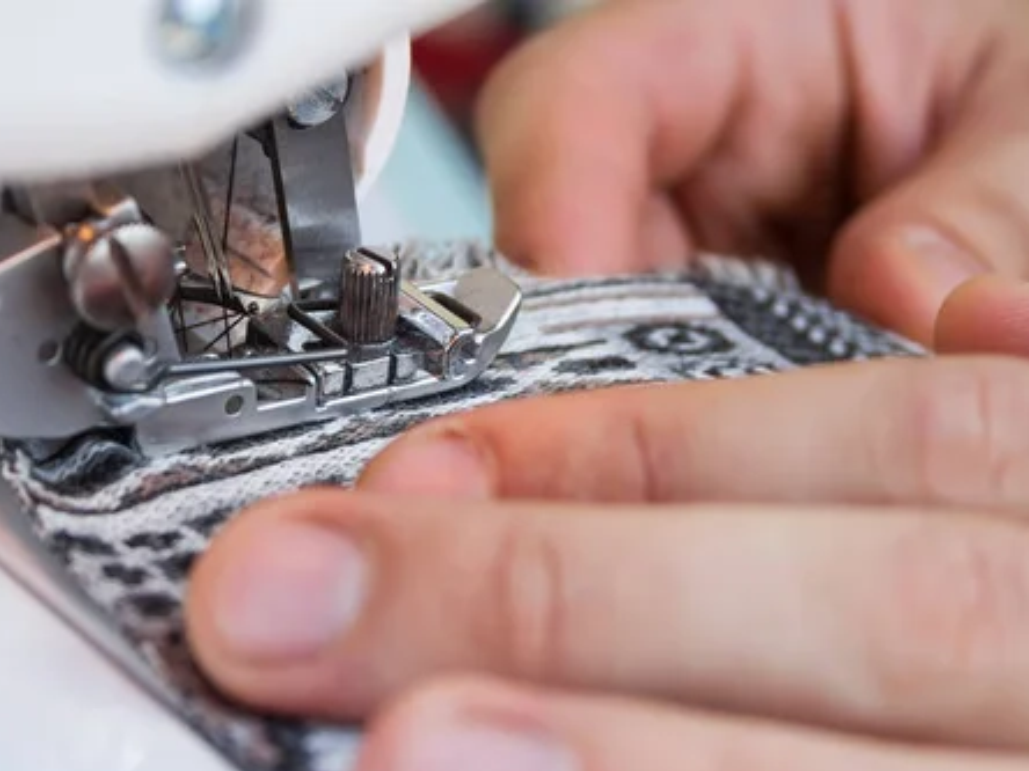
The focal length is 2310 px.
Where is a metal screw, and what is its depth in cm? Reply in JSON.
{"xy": [369, 297], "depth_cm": 20.3}
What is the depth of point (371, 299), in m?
0.203
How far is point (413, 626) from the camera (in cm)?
17.0
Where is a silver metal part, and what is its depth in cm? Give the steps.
Position in the image: (330, 376)
Edge pixels: (117, 417), (515, 316)
Apparent span = sqrt((515 - 117)^2 + (417 - 316)^2) = 411 px
Physical span: about 3.6 cm
Depth = focal length * physical span / apparent span = 2310 * 3.6 / 411 = 20.2 cm
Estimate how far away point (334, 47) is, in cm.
17.6
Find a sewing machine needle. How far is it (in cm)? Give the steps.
Position in the image: (207, 235)
Edge pixels: (188, 165), (228, 304)
Apparent span = sqrt((228 - 188)^2 + (304 - 165)^2) = 145 px
Physical span: about 1.3 cm
Depth = focal length * physical span / apparent span = 2310 * 1.3 / 145 = 20.7 cm
